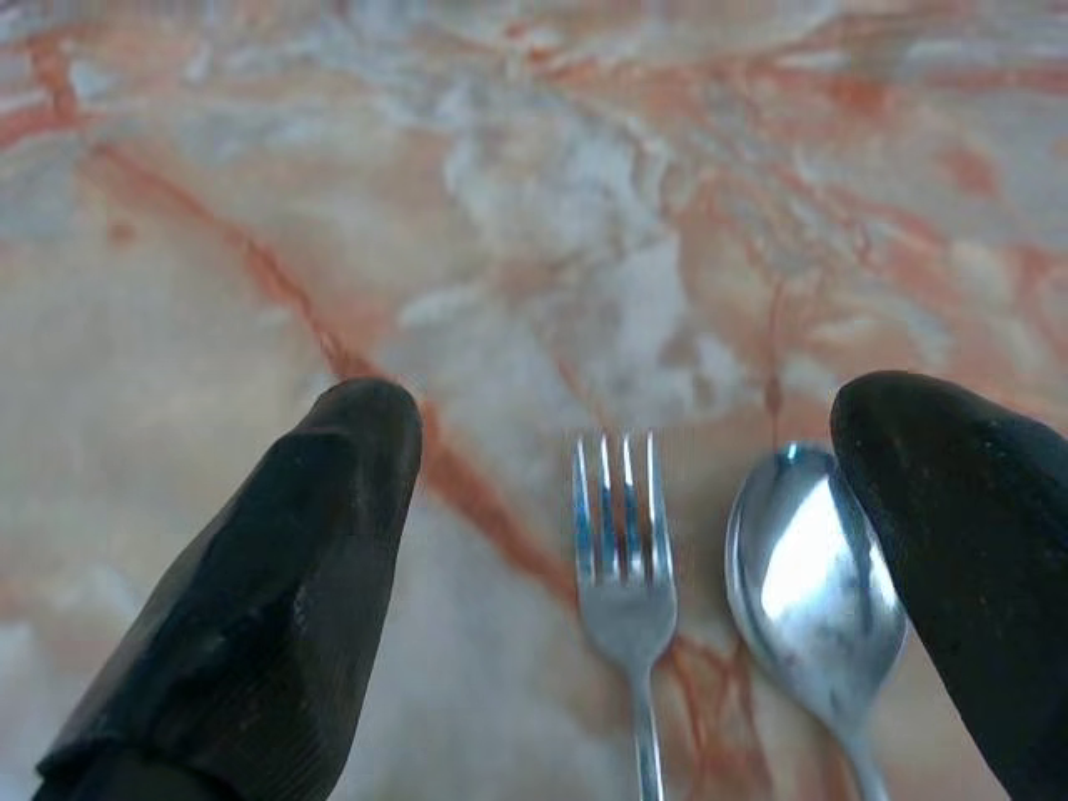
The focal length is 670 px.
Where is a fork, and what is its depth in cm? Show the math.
Position in the image: (628, 601)
Edges: (584, 622), (676, 612)
Span in the image = √((676 − 584)² + (622 − 612)²) = 93 px
Actual span ≈ 2.2 cm
Depth = focal length × actual span / span in the image = 670 × 2.2 / 93 = 15.8 cm
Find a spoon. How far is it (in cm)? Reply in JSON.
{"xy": [818, 609], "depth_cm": 14.8}
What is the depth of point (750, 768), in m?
0.146
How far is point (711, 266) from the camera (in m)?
0.225
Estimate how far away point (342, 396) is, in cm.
9.3
